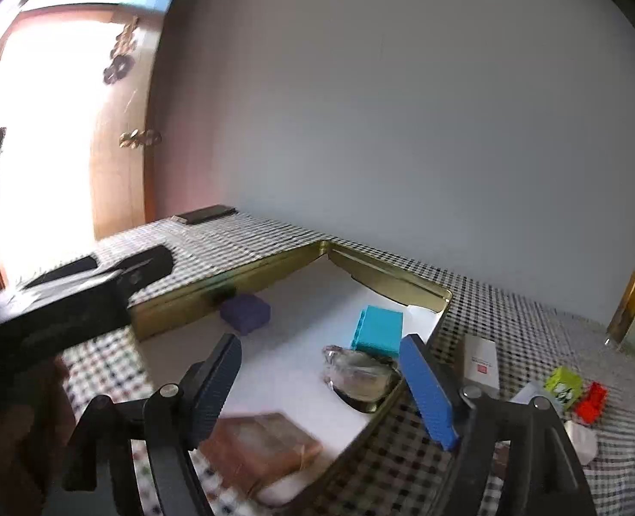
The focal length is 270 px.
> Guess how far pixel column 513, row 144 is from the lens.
35.2 centimeters.
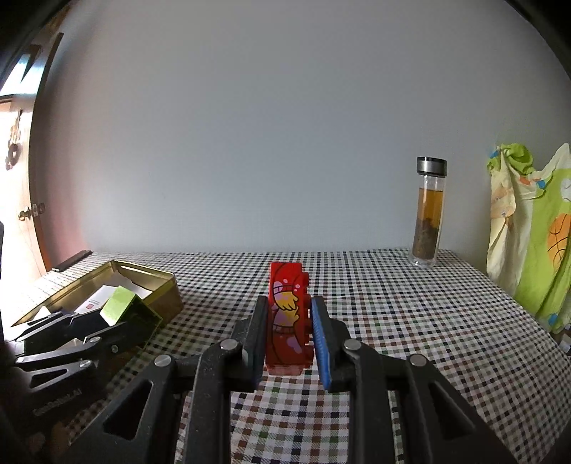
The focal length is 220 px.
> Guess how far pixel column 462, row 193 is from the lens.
41.1 centimeters.
